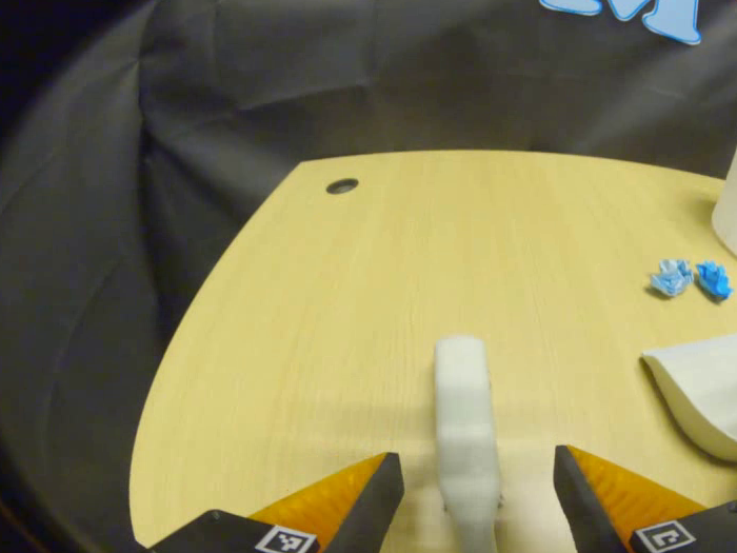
The picture puts the desktop at 432,255 at a depth of 379 mm.
By my estimate, the spot at 224,156 is 667 mm from the camera.
In the real scene, the small broom at 467,445 and the spot at 385,388 are separated by 108 mm, point to point.
Along the camera's viewing axis, the spot at 286,388 is 280 mm out.
Of the small broom at 467,445 and the spot at 385,388, the one in front from the camera's view is the small broom at 467,445.
The depth of the spot at 386,168 is 601 mm.
The straight-line distance between the spot at 286,388 and the desktop at 432,255 is 225 mm.
